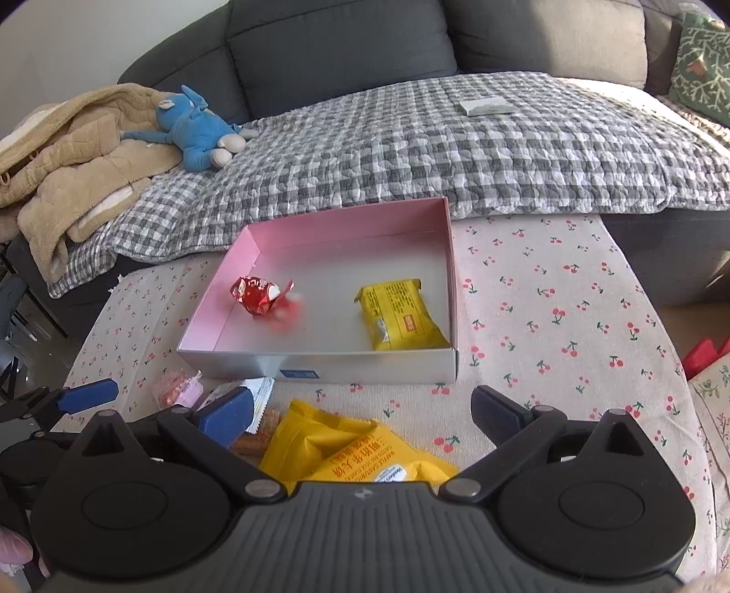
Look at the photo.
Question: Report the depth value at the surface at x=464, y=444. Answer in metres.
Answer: Maybe 0.217m.

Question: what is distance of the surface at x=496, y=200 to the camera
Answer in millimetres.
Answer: I'd estimate 351mm.

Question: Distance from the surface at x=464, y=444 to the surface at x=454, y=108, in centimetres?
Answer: About 49.1cm.

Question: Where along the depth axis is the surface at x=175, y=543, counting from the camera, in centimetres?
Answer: Roughly 3.7cm from the viewpoint.

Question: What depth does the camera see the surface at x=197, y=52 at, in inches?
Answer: Looks like 27.7in.

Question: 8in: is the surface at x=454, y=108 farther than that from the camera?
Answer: yep

